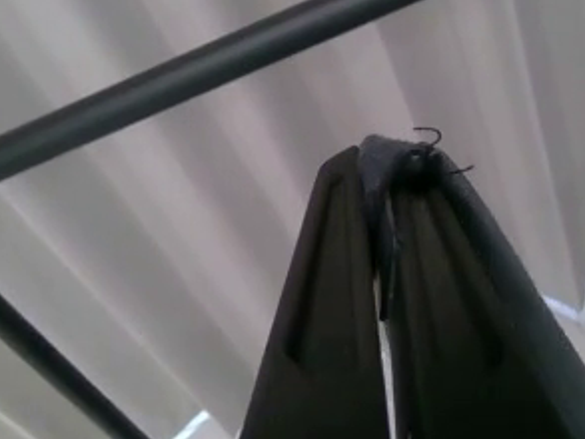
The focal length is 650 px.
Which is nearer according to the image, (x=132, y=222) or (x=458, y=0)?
(x=458, y=0)

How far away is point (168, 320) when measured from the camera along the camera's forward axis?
52.53 inches

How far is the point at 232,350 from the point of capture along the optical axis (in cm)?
146.1

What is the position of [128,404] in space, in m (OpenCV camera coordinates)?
(-0.359, 0.407, 1.467)

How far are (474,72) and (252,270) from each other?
1.818ft

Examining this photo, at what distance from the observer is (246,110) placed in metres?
1.059

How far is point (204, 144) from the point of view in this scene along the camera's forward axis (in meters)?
1.089

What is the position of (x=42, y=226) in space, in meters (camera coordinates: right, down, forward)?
(-0.425, 0.011, 1.125)

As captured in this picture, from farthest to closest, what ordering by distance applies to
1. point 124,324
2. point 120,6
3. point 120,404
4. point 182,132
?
point 120,404, point 124,324, point 182,132, point 120,6

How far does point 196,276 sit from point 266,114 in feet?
1.315

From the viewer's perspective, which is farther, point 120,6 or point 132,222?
point 132,222

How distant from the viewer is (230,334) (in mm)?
1435

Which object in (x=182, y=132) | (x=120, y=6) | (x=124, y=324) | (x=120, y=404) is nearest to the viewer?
(x=120, y=6)

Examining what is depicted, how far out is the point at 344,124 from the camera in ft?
3.655

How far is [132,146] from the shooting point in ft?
3.512

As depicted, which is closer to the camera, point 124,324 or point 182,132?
point 182,132

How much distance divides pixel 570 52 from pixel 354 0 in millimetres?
862

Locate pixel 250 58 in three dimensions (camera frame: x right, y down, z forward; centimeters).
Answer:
(-2.1, -8.1, 32.4)

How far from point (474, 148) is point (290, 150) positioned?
1.117 ft

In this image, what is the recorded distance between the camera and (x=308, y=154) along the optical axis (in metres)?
1.124

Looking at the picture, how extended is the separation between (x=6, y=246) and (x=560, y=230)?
103.5cm

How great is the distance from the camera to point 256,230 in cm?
122.5

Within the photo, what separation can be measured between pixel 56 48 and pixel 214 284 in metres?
0.567
